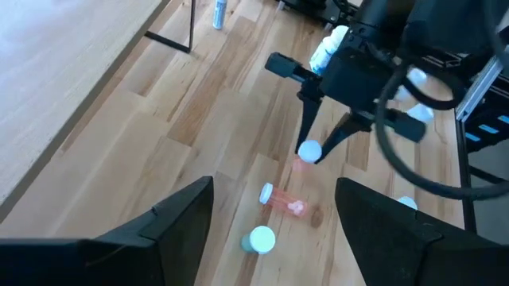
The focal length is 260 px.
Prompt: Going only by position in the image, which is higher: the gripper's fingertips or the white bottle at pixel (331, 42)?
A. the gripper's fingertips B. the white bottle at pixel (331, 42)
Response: B

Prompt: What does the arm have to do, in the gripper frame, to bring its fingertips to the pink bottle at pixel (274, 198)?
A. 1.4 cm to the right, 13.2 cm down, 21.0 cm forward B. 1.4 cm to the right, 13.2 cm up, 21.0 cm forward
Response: A

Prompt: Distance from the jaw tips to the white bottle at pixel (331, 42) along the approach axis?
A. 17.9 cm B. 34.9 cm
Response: B

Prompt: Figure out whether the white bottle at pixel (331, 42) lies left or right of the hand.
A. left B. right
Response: B

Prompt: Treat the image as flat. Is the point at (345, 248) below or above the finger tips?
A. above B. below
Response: B

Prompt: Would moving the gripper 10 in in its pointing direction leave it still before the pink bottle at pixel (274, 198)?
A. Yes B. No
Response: B

